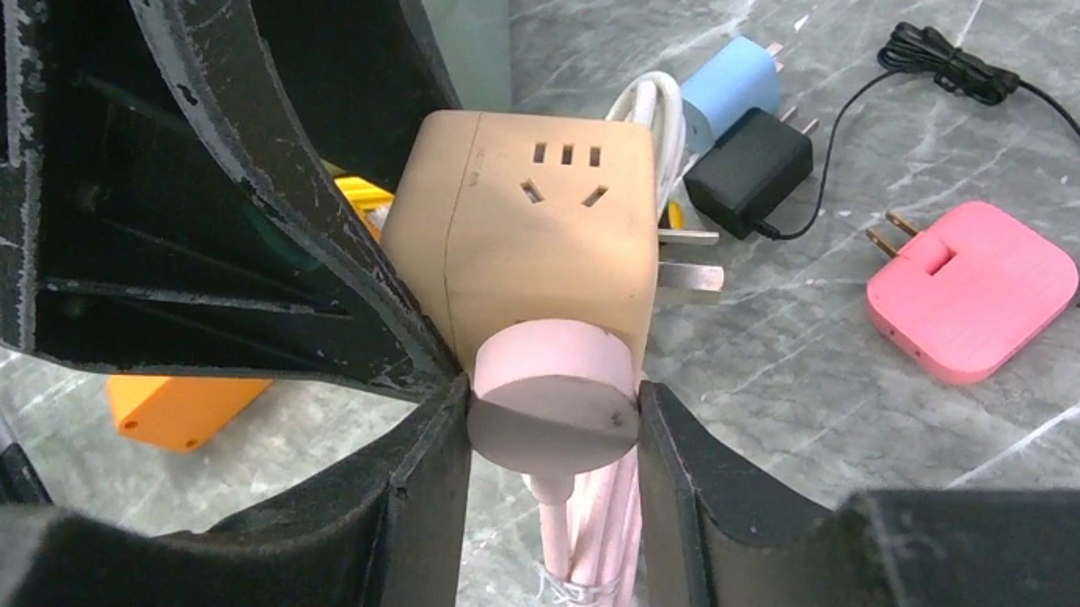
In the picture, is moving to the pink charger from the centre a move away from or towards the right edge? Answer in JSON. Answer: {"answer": "towards"}
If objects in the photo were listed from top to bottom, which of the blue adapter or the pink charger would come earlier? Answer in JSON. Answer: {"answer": "the blue adapter"}
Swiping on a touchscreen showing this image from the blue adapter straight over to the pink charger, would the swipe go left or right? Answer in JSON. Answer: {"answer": "right"}
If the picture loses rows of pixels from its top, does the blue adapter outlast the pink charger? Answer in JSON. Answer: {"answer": "no"}
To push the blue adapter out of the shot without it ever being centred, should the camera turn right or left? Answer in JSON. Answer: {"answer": "left"}
